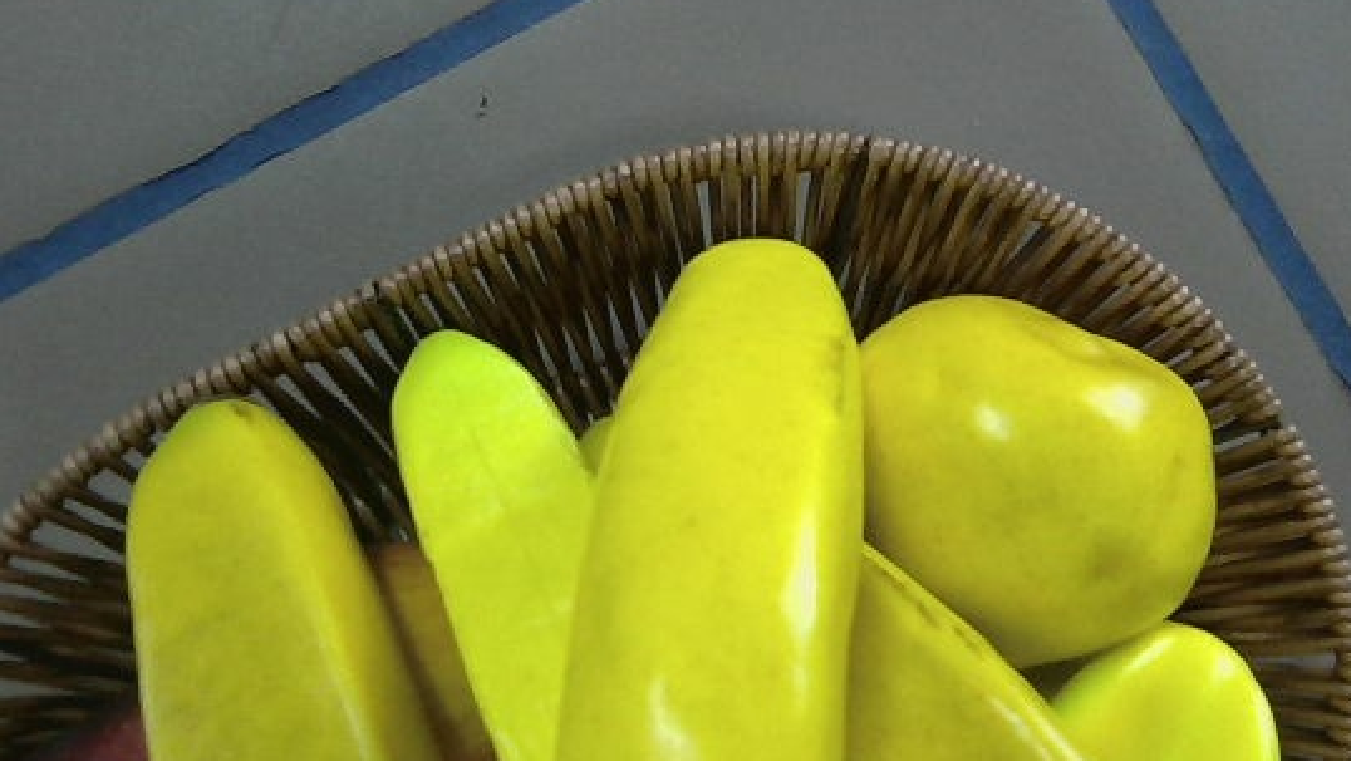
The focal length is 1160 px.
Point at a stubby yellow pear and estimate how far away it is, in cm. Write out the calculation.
Location: (1033, 478)
Opposite edges: (1035, 309), (1047, 663)
Size in the image = √((1047 - 1035)² + (663 - 309)²) = 354 px
True size ≈ 6.8 cm
Depth = focal length × true size / size in the image = 1160 × 6.8 / 354 = 22.3 cm
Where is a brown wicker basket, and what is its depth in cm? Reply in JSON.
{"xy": [1010, 229], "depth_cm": 25.0}
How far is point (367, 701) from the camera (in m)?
0.18
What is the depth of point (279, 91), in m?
0.28
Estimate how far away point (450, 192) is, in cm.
28.4
